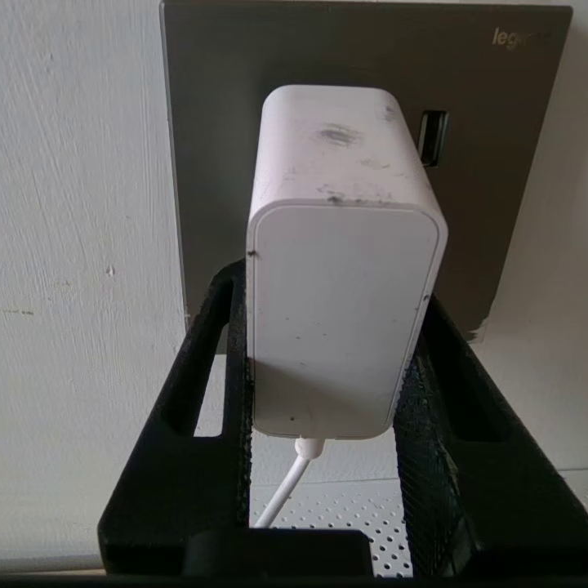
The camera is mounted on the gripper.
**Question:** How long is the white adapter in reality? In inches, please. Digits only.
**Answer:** 3.0

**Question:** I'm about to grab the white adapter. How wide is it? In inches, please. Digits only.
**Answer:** 1.2

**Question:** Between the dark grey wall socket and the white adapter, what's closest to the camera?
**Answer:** white adapter

